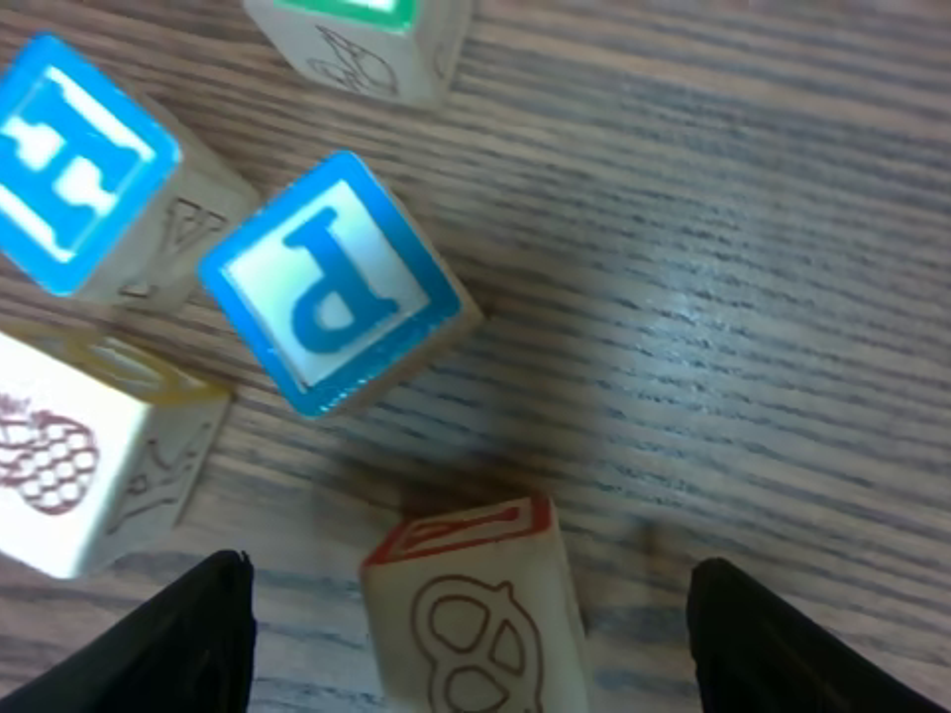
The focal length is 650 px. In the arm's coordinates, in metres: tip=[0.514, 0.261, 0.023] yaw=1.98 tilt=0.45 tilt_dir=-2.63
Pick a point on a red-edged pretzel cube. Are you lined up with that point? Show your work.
Red-edged pretzel cube: pixel (464, 593)
Spot straight below the gripper: (487, 589)
Offset right in the picture: about -0.004 m
Offset up in the picture: about 0.002 m
Picture right, in the arm's axes = (cos(yaw), sin(yaw)) = (cos(1.98), sin(1.98)) = (-0.398, 0.917)
Picture up, in the arm's axes = (-sin(yaw), cos(yaw)) = (-0.917, -0.398)
Move = offset right * picture right + offset up * picture up = -0.004 * (-0.398, 0.917) + 0.002 * (-0.917, -0.398) = (0.000, -0.004) m
New position = tip + move = (0.514, 0.261) + (0.000, -0.004) = (0.514, 0.257) m
Length of the move = sqrt(0.000^2 + (-0.004)^2) = 0.004 m
Lined up (within 0.02 m)? 0.004 < 0.02, so yes
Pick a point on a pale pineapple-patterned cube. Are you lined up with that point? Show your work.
Pale pineapple-patterned cube: pixel (32, 454)
Spot straight below the gripper: (487, 589)
Offset right in the picture: about -0.069 m
Offset up in the picture: about 0.019 m
Picture right, in the arm's axes = (cos(yaw), sin(yaw)) = (cos(1.98), sin(1.98)) = (-0.398, 0.917)
Picture up, in the arm's axes = (-sin(yaw), cos(yaw)) = (-0.917, -0.398)
Move = offset right * picture right + offset up * picture up = -0.069 * (-0.398, 0.917) + 0.019 * (-0.917, -0.398) = (0.010, -0.071) m
New position = tip + move = (0.514, 0.261) + (0.010, -0.071) = (0.524, 0.190) m
Length of the move = sqrt(0.010^2 + (-0.071)^2) = 0.072 m
Lined up (within 0.02 m)? 0.072 >= 0.02, so no
